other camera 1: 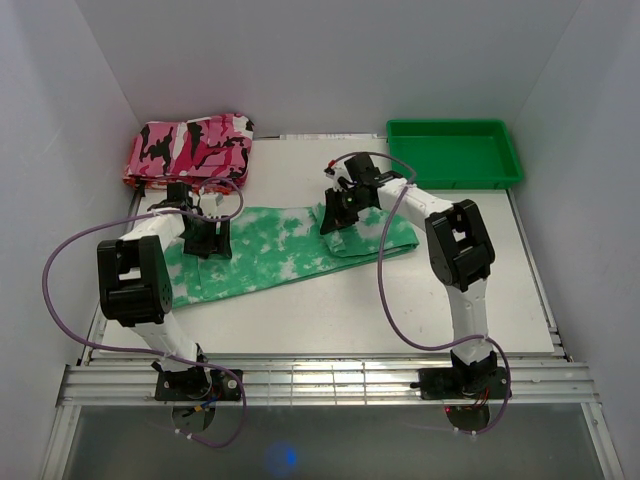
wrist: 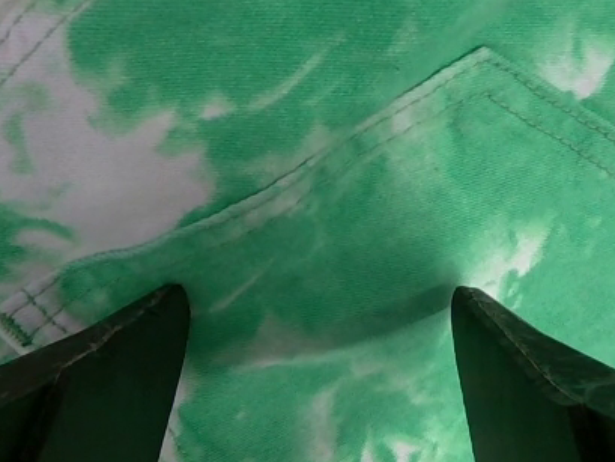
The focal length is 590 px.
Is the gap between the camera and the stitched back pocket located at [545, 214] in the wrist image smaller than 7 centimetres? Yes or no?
no
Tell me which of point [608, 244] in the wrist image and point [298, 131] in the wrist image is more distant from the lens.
point [608, 244] in the wrist image
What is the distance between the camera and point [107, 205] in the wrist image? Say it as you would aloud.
thirteen centimetres
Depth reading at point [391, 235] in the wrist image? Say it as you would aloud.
fourteen centimetres
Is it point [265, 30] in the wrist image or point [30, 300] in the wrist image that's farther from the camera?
point [30, 300] in the wrist image
